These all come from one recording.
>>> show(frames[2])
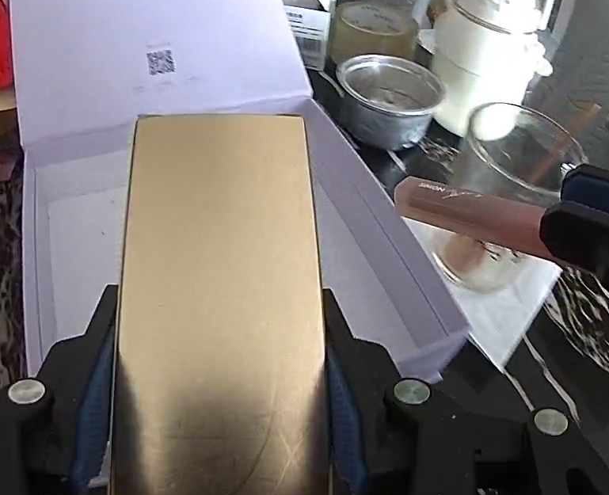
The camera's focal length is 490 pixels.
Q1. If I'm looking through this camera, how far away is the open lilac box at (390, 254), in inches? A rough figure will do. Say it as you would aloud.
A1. Twelve inches.

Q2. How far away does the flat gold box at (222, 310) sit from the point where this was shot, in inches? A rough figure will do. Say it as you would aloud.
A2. Four inches.

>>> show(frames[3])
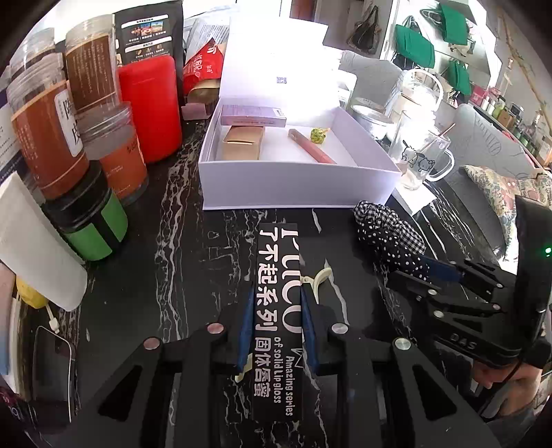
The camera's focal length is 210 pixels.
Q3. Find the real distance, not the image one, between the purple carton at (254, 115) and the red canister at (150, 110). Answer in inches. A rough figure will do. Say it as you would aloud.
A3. Five inches.

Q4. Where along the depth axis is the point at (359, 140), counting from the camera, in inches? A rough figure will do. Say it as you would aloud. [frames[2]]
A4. Sixteen inches.

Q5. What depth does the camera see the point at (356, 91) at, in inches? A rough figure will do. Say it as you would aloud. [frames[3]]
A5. Twenty-six inches.

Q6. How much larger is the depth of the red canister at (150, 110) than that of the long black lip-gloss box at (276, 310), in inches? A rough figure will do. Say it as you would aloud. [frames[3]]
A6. Four inches.

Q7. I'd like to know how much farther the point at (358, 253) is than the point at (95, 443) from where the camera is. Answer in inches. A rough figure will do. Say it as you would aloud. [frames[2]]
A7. Ten inches.

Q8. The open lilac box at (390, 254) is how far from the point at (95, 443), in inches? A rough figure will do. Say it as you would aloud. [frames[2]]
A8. Ten inches.

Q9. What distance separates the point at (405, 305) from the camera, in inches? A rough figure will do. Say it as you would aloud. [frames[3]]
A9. Seven inches.

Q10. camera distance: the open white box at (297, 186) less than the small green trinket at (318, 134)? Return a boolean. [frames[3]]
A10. True

